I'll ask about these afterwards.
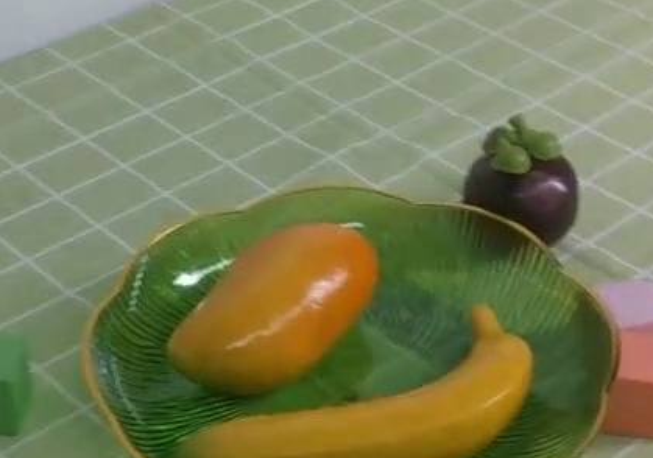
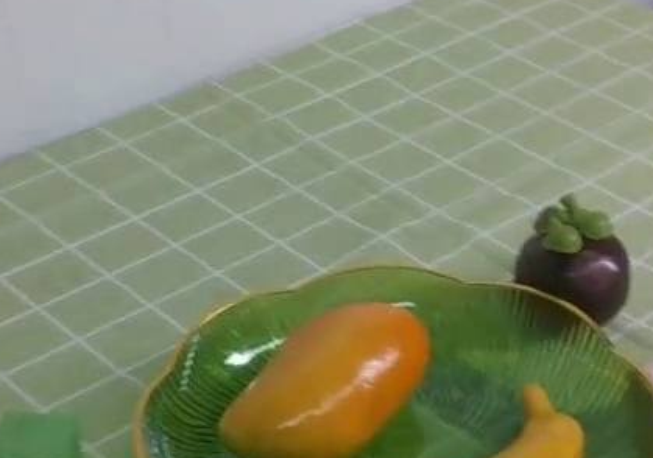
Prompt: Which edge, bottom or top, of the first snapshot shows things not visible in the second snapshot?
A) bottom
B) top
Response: A

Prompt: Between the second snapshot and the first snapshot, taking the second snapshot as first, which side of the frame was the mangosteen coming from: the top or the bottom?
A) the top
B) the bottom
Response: B

